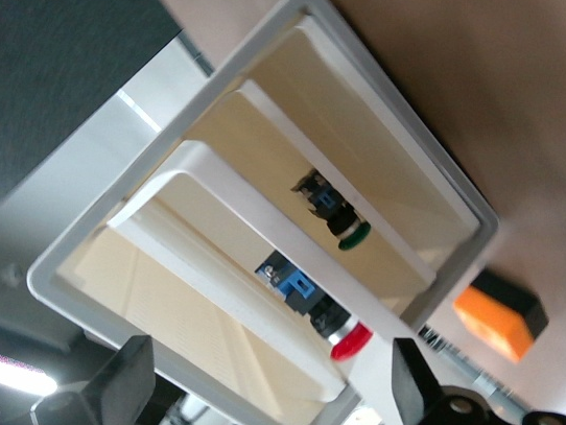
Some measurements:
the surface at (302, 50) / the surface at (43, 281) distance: 10.2 inches
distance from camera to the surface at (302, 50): 13.0 inches
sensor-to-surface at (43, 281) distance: 11.0 inches
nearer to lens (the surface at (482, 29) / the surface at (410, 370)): the surface at (410, 370)
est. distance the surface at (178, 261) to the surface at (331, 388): 7.1 inches
